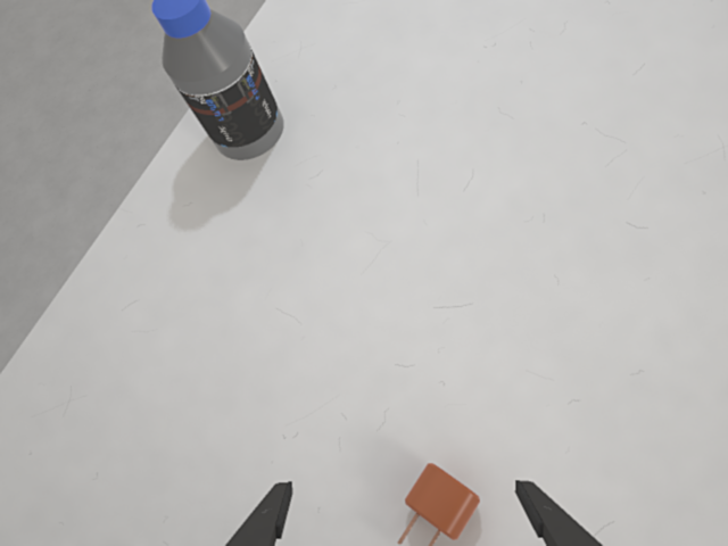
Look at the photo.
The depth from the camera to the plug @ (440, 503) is 26.6 cm.
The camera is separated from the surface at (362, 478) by 29.9 cm.
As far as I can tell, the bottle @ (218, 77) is 34.0 cm from the camera.
